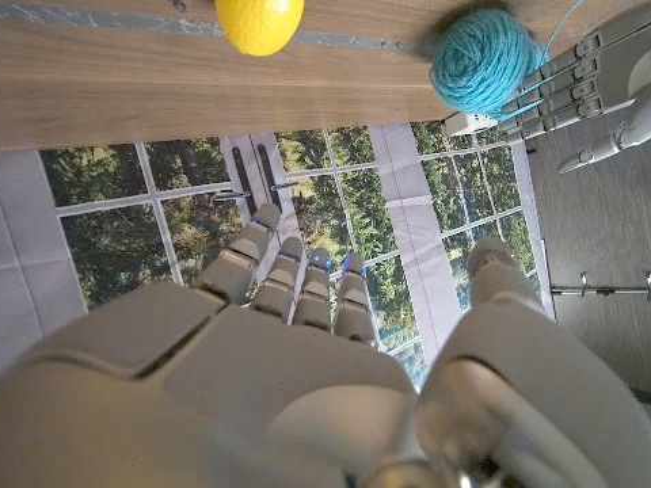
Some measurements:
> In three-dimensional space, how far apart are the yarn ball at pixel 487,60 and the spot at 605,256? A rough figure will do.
I get 187 cm.
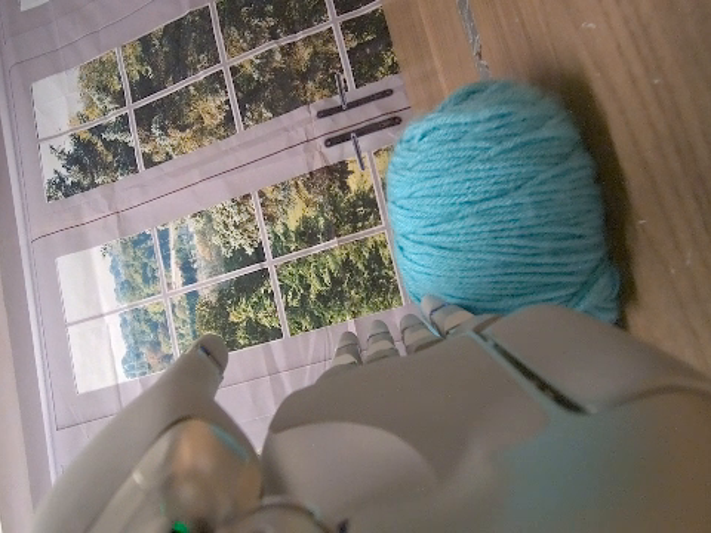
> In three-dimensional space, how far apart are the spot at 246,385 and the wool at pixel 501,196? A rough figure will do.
I get 49 cm.
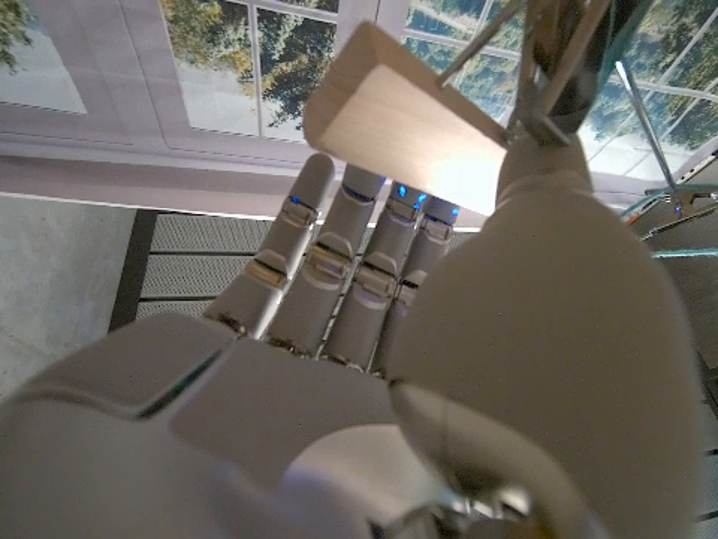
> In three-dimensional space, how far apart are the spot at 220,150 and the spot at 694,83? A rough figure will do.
I get 93 cm.
